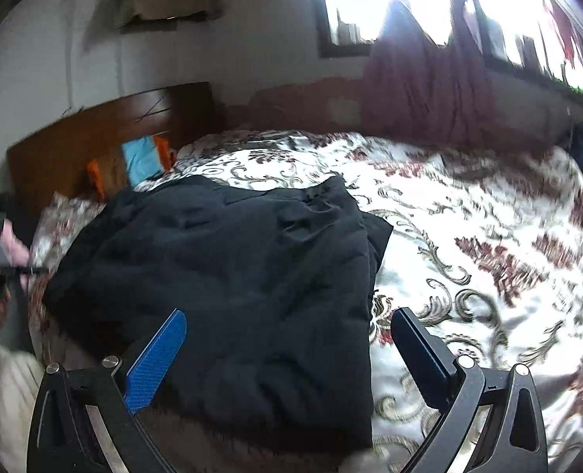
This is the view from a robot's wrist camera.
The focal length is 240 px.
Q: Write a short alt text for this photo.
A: A dark garment lies spread out on a bed with a patterned cover, with two gripper fingers in the foreground.
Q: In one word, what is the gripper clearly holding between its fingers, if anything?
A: Nothing
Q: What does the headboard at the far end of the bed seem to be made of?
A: The headboard seems to be made of brown wood.
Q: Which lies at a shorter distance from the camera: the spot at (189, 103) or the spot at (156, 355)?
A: the spot at (156, 355)
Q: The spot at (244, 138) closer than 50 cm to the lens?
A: no
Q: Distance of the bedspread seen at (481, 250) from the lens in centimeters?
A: 26.4 cm
